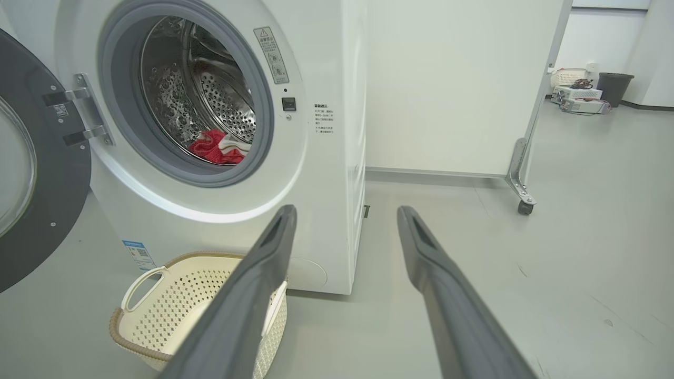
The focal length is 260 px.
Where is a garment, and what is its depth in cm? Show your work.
Location: (214, 148)
Endpoints: (212, 162), (225, 134)
Span in pixels = sqrt((225 - 212)**2 + (162 - 134)**2) = 31 px
True span ~ 6.6 cm
Depth = focal length * true span / span in pixels = 260 * 6.6 / 31 = 55.4 cm
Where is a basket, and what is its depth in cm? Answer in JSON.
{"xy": [150, 327], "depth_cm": 48.4}
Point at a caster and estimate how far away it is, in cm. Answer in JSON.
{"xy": [525, 208], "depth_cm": 86.7}
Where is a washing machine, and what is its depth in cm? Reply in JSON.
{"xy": [146, 78], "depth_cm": 48.9}
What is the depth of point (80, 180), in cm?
44.7
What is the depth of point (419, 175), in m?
1.18
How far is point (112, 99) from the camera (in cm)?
44.1
